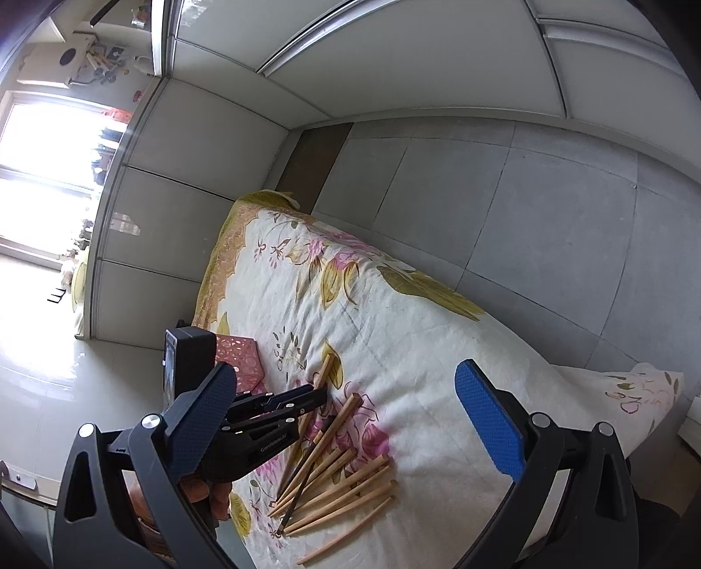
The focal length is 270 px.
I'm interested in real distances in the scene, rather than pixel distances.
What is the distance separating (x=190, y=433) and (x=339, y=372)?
192mm

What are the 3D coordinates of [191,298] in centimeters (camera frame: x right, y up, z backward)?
(-72.0, -4.3, -111.9)

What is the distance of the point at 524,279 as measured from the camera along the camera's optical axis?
406mm

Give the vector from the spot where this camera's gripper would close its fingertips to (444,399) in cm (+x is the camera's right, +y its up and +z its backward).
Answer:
(6.7, -3.9, -3.8)

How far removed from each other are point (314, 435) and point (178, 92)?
1223 mm

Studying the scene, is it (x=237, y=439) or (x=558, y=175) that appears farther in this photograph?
(x=558, y=175)

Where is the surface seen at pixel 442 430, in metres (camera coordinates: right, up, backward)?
(0.068, -0.099, -0.162)

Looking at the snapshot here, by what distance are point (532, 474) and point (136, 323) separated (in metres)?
1.390

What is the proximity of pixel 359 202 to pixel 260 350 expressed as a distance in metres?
0.542

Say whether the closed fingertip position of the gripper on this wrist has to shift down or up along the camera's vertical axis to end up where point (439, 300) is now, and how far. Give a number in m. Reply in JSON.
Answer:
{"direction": "up", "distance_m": 0.028}

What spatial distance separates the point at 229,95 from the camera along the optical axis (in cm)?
79.6

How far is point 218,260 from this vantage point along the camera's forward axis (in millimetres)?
596

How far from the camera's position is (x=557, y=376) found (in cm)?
12.8

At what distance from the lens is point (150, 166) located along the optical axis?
78.5 cm

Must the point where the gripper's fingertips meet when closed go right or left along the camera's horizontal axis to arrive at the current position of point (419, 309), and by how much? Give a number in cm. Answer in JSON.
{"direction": "right", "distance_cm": 5.5}

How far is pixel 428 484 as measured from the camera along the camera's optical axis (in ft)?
0.513

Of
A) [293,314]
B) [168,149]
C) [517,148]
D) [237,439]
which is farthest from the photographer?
[168,149]

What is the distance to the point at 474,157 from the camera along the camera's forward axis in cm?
50.8

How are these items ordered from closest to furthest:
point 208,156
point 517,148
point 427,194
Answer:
1. point 517,148
2. point 427,194
3. point 208,156

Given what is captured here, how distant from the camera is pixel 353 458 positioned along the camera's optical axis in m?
0.214

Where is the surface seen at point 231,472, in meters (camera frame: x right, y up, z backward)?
(-0.078, -0.125, -0.142)

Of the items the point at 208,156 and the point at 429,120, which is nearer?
the point at 429,120

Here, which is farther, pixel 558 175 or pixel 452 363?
pixel 558 175

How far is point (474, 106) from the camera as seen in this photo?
0.421 m

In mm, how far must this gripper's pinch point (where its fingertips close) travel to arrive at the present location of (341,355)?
128

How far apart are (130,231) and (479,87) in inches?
48.86

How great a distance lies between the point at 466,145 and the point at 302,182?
0.691m
